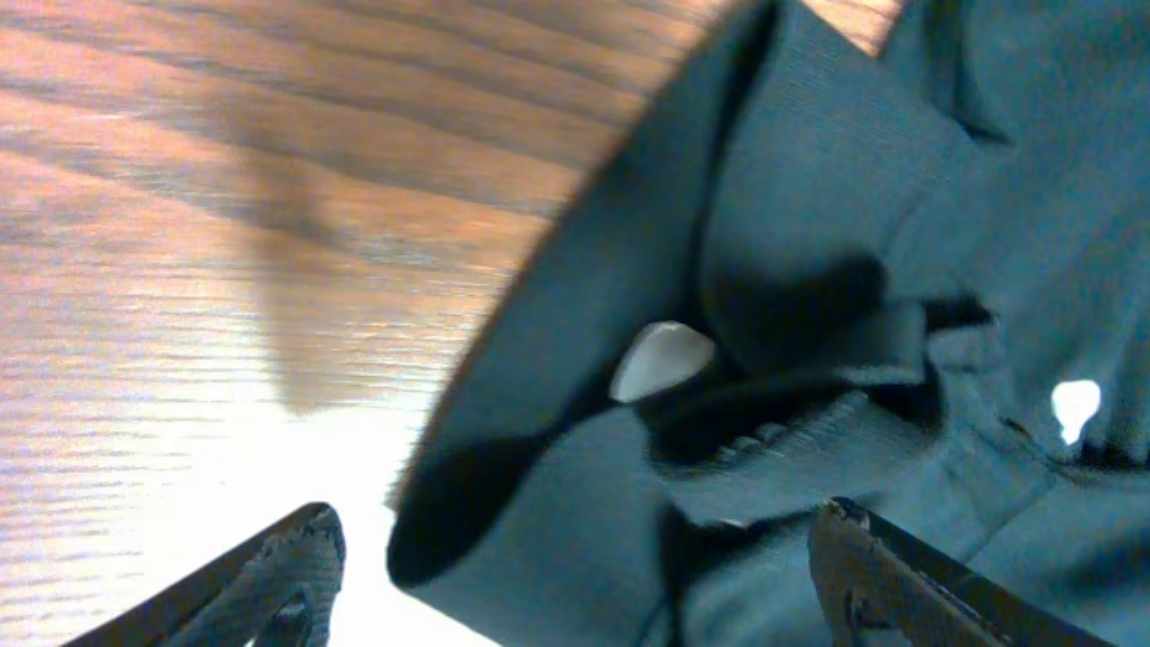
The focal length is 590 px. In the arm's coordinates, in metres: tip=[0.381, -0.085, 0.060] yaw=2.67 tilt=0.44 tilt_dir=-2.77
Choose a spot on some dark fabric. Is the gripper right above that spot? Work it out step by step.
Dark fabric: at (875, 214)
Spot straight below the gripper: (501, 416)
Gap right in the image ≈ 0.118 m
Gap up in the image ≈ 0.058 m
Image right, in the arm's axes = (cos(yaw), sin(yaw)) = (cos(2.67), sin(2.67)) = (-0.891, 0.454)
Image up, in the arm's axes = (-sin(yaw), cos(yaw)) = (-0.454, -0.891)
Move = gap right · image right + gap up · image up = 0.118 · (-0.891, 0.454) + 0.058 · (-0.454, -0.891) = (-0.131, 0.002) m
Goal = tip + move = (0.381, -0.085) + (-0.131, 0.002) = (0.250, -0.083) m
Length of the move = √((-0.131)² + 0.002²) = 0.131 m
Lined up (within 0.02 m)? 0.131 ≥ 0.02, so no
